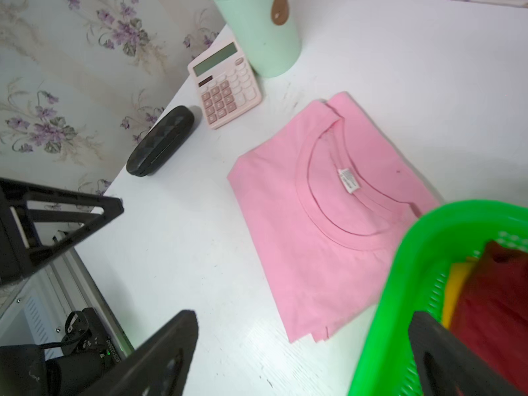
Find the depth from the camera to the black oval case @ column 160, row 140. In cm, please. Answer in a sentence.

The range from the camera to the black oval case @ column 160, row 140 is 41.3 cm.

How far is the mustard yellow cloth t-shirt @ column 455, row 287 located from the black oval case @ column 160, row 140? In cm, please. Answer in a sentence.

In the real scene, the mustard yellow cloth t-shirt @ column 455, row 287 and the black oval case @ column 160, row 140 are separated by 48.5 cm, point to point.

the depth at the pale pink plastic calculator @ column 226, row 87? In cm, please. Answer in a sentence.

The camera is separated from the pale pink plastic calculator @ column 226, row 87 by 41.5 cm.

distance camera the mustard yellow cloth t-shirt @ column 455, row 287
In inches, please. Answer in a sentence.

Relative to the camera, the mustard yellow cloth t-shirt @ column 455, row 287 sits at a depth of 8.5 in.

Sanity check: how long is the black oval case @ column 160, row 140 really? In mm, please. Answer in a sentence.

Measured end to end, the black oval case @ column 160, row 140 is approximately 158 mm.

